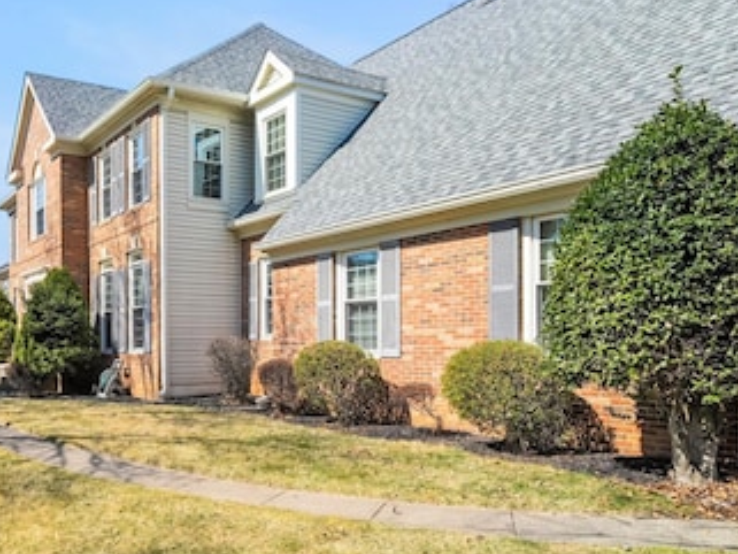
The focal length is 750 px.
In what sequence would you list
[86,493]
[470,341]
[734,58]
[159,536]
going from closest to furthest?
[159,536]
[86,493]
[734,58]
[470,341]

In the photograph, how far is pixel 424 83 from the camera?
50.7 feet

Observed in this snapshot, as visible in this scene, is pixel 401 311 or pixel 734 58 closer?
pixel 734 58

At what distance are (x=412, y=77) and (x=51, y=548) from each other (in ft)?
42.4

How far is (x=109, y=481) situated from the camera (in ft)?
24.3

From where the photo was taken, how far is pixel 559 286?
25.5 feet

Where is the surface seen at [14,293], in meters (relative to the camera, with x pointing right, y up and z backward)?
(-12.02, -0.54, -24.77)

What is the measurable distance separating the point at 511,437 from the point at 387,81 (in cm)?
1049

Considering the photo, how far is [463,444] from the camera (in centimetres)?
958

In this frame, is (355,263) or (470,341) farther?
(355,263)

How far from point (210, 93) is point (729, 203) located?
38.4 feet

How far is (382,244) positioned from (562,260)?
186 inches

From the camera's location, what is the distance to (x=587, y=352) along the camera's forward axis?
7.29 m

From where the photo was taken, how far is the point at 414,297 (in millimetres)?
11556

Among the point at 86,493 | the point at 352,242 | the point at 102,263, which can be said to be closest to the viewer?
the point at 86,493

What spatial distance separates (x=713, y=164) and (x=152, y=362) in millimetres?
12401

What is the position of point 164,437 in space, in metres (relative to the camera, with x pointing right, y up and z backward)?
(-2.63, -2.04, -9.60)

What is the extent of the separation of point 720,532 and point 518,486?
1.79 metres

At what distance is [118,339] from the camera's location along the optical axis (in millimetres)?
18000

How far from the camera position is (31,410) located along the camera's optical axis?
12506mm

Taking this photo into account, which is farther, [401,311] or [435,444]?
[401,311]

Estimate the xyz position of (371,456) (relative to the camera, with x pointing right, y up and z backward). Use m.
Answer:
(0.01, -2.00, -8.63)

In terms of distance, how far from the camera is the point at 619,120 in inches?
354
